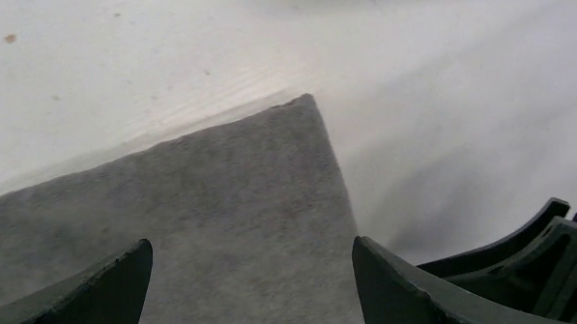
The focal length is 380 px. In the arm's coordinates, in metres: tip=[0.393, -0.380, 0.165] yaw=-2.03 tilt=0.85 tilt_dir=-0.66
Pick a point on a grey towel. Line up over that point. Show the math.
Grey towel: at (241, 204)
Where the gripper would land: (220, 211)
Offset right in the image ~ 0.015 m
Offset up in the image ~ 0.005 m
Image right, in the arm's axes = (cos(yaw), sin(yaw)) = (cos(-2.03), sin(-2.03)) = (-0.443, -0.896)
Image up, in the arm's axes = (-sin(yaw), cos(yaw)) = (0.896, -0.443)
Move = offset right * image right + offset up * image up = 0.015 * (-0.443, -0.896) + 0.005 * (0.896, -0.443) = (-0.002, -0.016) m
Target = tip + move = (0.393, -0.380) + (-0.002, -0.016) = (0.391, -0.396) m
Length of the move = sqrt((-0.002)**2 + (-0.016)**2) = 0.016 m
Lined up already (within 0.02 m)? 0.016 < 0.02, so yes
